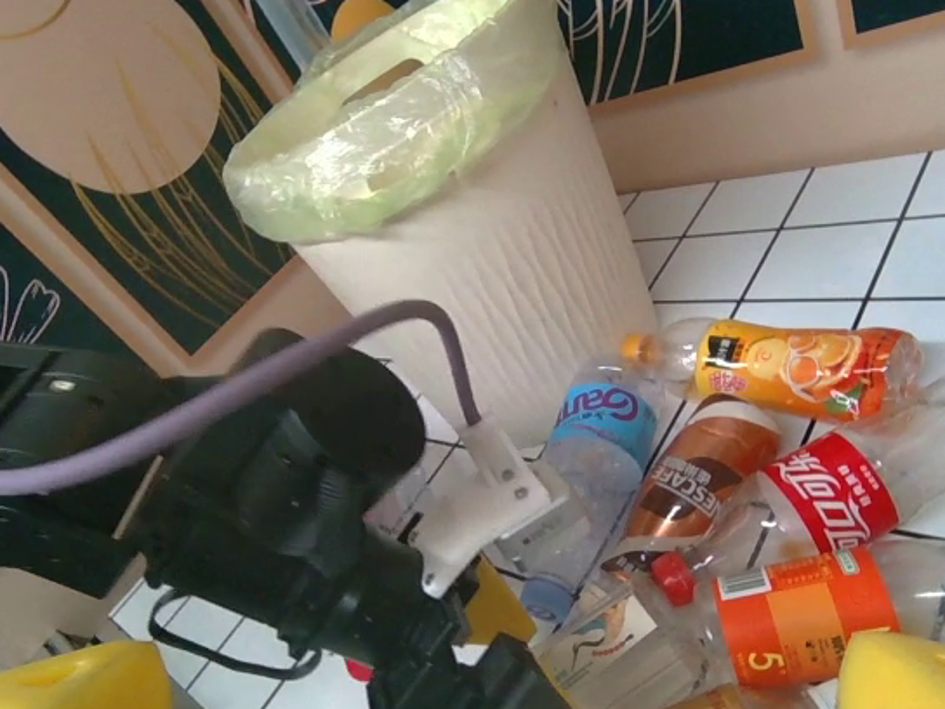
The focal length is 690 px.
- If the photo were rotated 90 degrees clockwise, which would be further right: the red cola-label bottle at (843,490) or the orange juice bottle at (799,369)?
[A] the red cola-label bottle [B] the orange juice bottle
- B
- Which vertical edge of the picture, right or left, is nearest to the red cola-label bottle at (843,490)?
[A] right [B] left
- A
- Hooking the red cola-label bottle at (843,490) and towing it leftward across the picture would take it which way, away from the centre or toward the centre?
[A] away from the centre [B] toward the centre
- B
